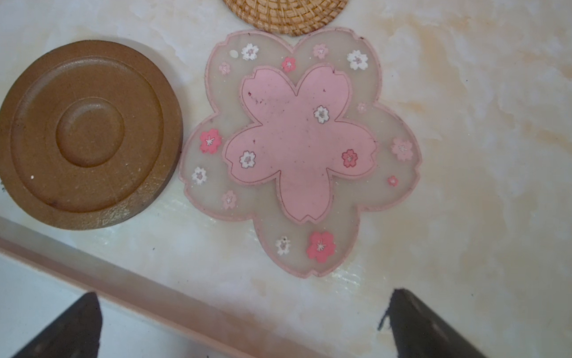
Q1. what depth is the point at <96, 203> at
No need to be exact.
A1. approx. 16 cm

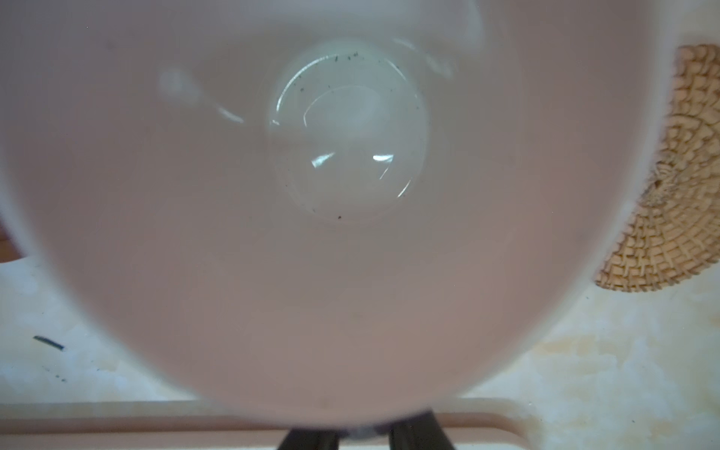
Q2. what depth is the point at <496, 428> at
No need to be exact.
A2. approx. 15 cm

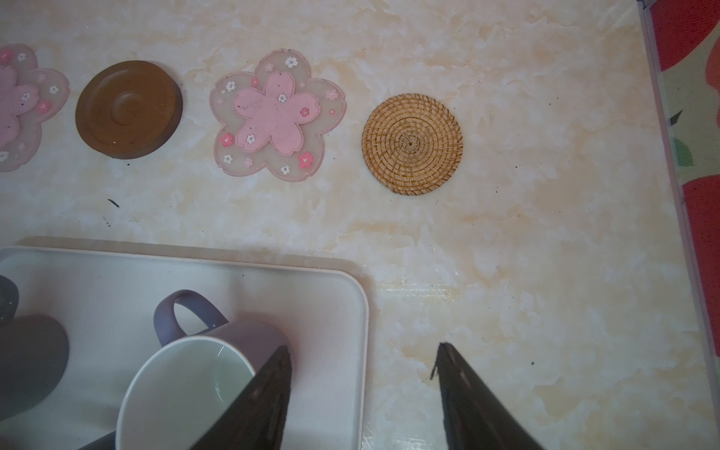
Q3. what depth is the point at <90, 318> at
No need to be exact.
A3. approx. 24 cm

